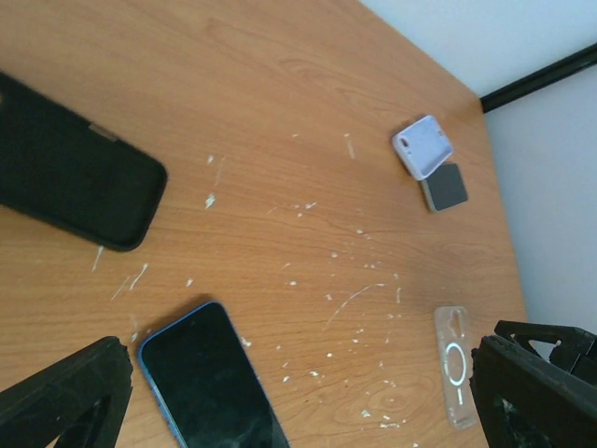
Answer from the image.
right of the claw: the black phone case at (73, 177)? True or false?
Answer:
False.
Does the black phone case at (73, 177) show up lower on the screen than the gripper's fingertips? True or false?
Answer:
False.
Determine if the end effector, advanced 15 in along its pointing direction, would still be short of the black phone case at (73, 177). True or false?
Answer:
False.
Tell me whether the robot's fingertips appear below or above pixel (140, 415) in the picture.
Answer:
Above.
